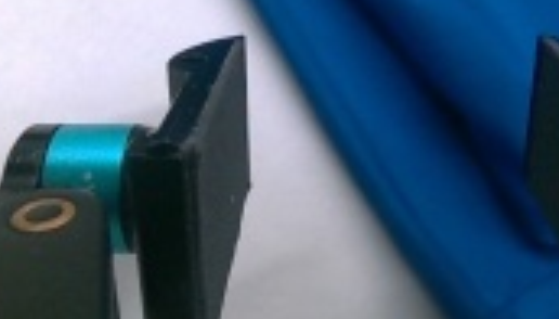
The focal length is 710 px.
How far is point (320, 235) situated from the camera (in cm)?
12.5

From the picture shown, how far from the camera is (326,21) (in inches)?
5.66

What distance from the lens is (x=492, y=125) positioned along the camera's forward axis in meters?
0.127

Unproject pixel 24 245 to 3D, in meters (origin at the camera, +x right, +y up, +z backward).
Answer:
(-0.023, -0.008, -0.068)

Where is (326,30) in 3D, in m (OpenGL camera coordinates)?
(0.010, 0.026, -0.143)

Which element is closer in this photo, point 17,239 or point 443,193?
point 17,239

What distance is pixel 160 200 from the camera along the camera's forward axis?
77mm

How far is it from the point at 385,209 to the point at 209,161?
0.185ft

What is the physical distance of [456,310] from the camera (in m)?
0.124

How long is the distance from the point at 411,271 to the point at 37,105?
0.071 m

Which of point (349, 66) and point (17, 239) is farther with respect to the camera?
point (349, 66)

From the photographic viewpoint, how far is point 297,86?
138 millimetres

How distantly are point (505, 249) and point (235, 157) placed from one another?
57mm

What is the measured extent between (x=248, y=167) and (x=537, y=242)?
0.168 feet

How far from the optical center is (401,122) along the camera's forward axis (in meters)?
0.138

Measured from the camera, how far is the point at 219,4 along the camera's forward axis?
0.142 meters

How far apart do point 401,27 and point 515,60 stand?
0.024 m

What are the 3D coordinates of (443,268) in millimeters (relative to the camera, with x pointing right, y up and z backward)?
(29, -19, -126)

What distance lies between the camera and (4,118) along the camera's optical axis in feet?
0.399

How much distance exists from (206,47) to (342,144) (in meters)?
0.041
